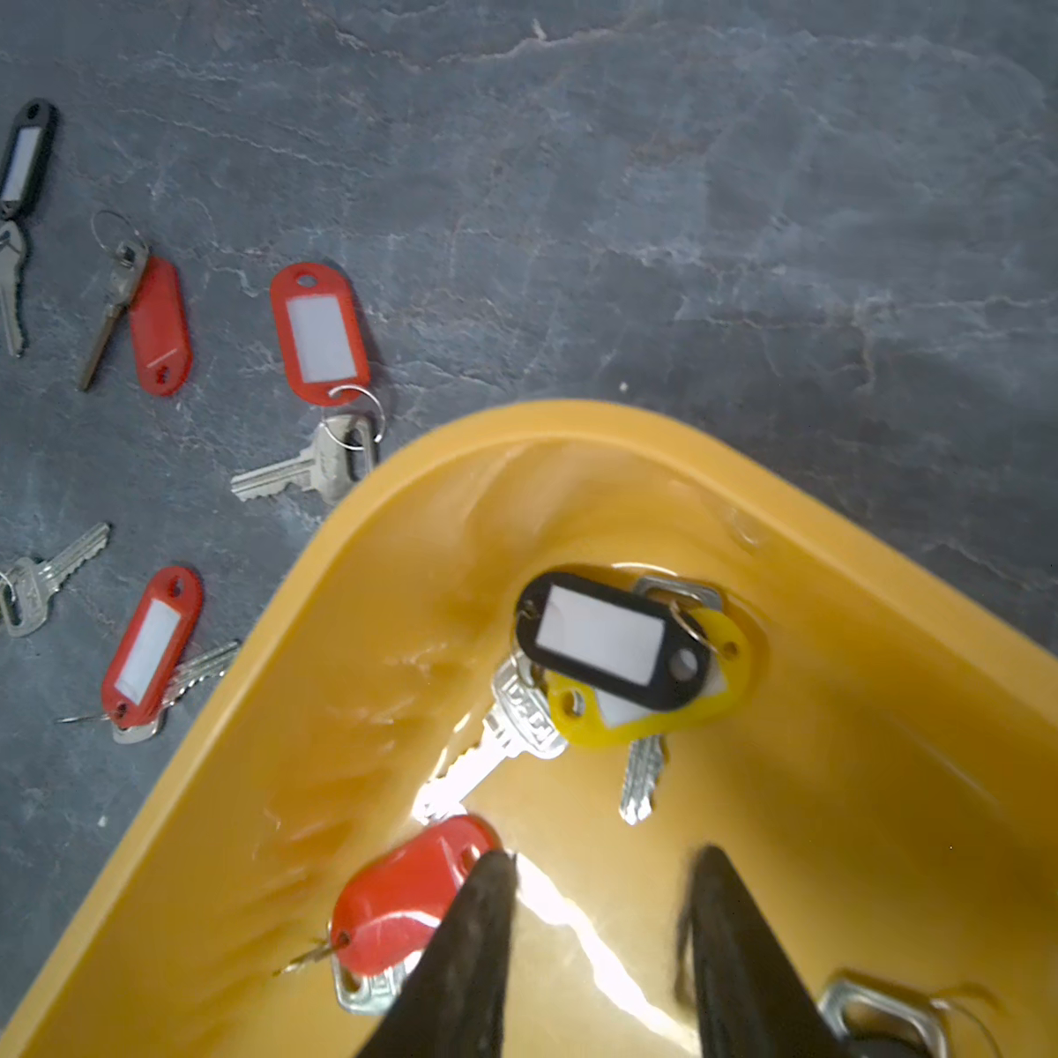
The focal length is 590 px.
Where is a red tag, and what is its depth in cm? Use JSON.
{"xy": [391, 905], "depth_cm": 14.9}
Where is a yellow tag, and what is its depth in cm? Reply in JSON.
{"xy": [592, 714], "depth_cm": 13.9}
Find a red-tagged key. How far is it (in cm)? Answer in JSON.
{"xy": [315, 310], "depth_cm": 17.6}
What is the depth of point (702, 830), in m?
0.13
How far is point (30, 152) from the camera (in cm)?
23.6
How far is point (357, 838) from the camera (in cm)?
15.2
